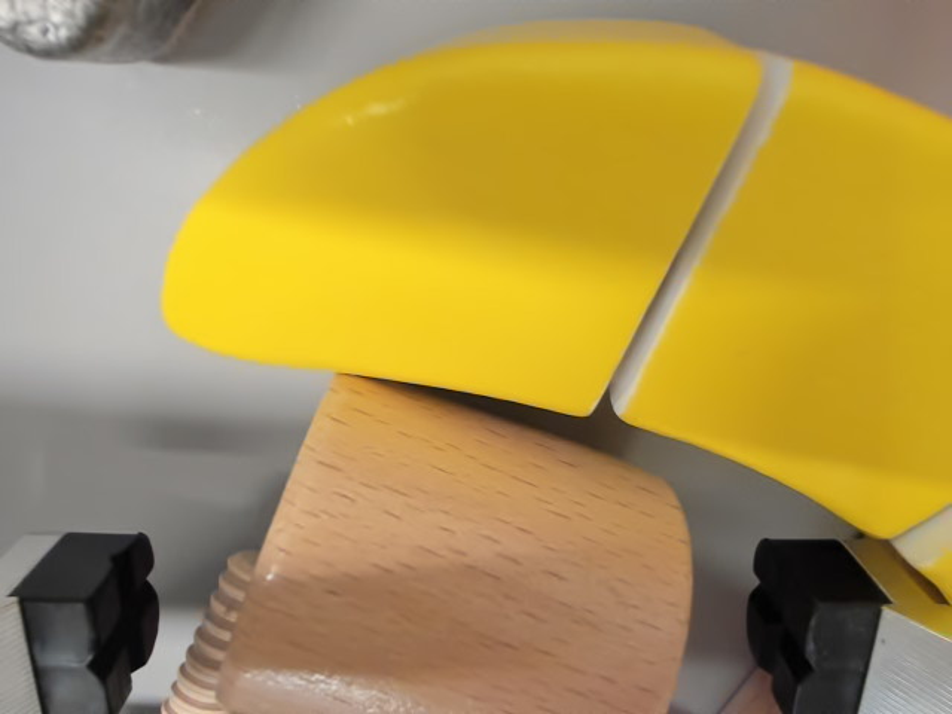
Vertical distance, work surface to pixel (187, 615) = 0 cm
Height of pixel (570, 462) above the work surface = 2 cm
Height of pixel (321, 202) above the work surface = 3 cm
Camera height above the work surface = 10 cm
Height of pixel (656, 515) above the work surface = 3 cm
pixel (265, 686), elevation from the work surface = 4 cm
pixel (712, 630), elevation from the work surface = 0 cm
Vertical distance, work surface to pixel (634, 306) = 3 cm
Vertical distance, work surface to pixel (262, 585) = 4 cm
